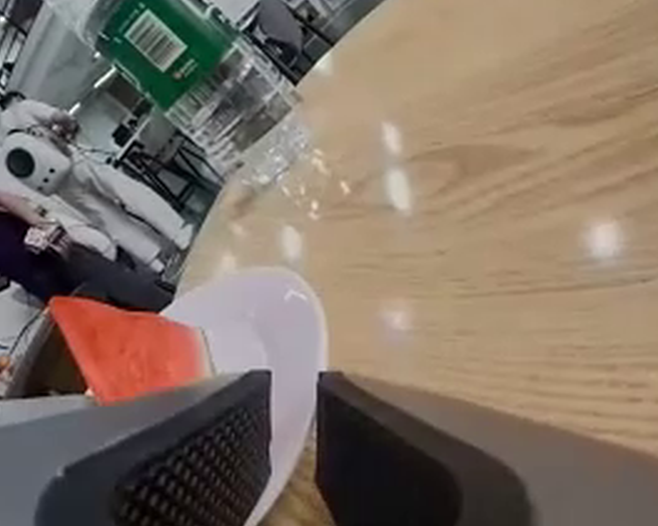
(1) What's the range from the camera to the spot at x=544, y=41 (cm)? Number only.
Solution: 15.8
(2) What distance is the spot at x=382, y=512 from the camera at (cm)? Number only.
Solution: 8.6
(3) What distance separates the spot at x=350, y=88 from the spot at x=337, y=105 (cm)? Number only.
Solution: 2.1
